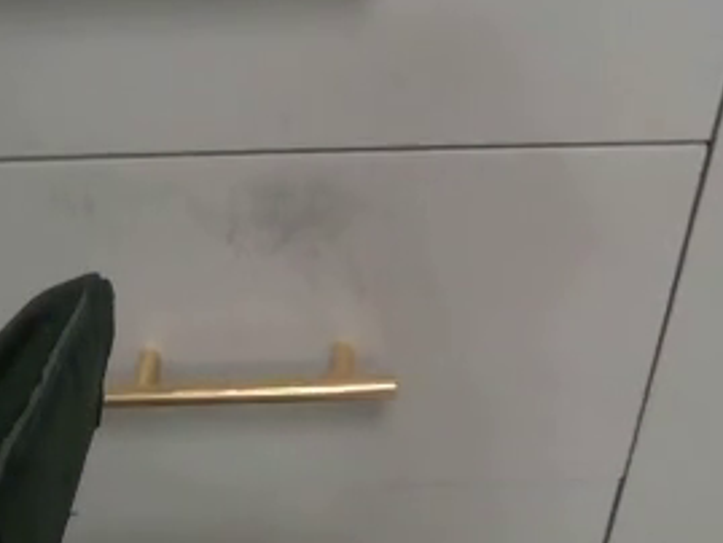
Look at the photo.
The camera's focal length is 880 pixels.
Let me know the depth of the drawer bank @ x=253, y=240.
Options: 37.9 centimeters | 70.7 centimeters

37.9 centimeters

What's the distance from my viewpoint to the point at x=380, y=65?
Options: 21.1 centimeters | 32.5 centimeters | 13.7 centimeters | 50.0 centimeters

32.5 centimeters

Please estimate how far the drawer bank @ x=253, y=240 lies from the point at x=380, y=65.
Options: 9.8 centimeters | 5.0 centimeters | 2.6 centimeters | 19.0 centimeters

9.8 centimeters

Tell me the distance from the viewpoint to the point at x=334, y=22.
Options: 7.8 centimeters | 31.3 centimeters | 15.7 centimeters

31.3 centimeters

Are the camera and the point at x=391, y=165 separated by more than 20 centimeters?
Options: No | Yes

Yes

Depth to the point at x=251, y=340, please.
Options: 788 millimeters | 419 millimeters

419 millimeters

